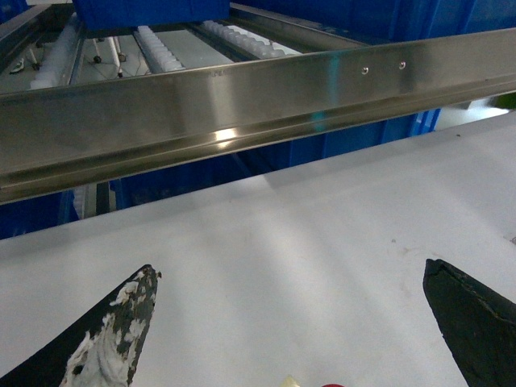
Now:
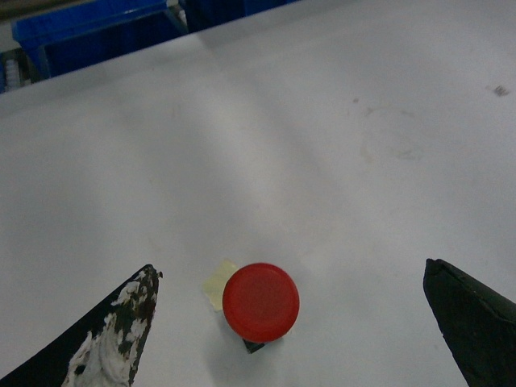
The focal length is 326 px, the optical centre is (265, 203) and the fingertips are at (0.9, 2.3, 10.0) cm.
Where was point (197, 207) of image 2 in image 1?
[265, 325]
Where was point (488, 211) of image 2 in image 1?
out of view
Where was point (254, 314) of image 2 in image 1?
out of view
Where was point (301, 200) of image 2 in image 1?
[352, 326]
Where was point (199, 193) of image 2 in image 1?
[267, 312]
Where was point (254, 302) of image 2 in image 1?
out of view
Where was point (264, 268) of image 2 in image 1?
out of view
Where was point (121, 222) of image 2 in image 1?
[202, 331]
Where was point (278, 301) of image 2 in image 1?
out of view
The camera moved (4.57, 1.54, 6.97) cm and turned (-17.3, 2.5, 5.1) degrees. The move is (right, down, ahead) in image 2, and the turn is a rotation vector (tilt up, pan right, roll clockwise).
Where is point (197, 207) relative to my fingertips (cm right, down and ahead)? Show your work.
Match in image 1: (265, 325)
Lens distortion: small
With the camera's turn undone = (265, 325) rotated by (17.3, -2.5, -5.1) degrees = (257, 222)
Disparity in x = 257 - 197 = 60 px
Pixels from centre = 257 - 265 = -8 px
Depth = (focal length × move right - pixels from centre × move ahead) / disparity = (326 × 4.57 - (-8) × 6.97) / 60 = (1489.82 - (-55.76)) / 60 = 1545.58 / 60 = 25.8 cm
Right of the camera = (x - centre x) × depth / focal length = (197 - 265) × 25.8 / 326 = -5.4 cm
Down from the camera = (y - centre y) × depth / focal length = (207 - 203) × 25.8 / 326 = 0.3 cm
Offset = (right, down, depth) - fingertips = (-5.4, 0.3, 25.8) - (0.9, 2.3, 10.0) = (-6.3, -2.0, 15.8) cm
Between the fingers? no
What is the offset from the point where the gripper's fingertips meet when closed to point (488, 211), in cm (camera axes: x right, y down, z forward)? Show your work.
Match in image 1: out of view, so can't triangulate
Depth by eye ≈ 26.7 cm
Right of the camera = (x - centre x) × depth / focal length = (488 - 265) × 26.7 / 326 = 18.3 cm
Down from the camera = (y - centre y) × depth / focal length = (211 - 203) × 26.7 / 326 = 0.7 cm
Offset = (right, down, depth) - fingertips = (18.3, 0.7, 26.7) - (0.9, 2.3, 10.0) = (17.4, -1.6, 16.7) cm
Between the fingers? no
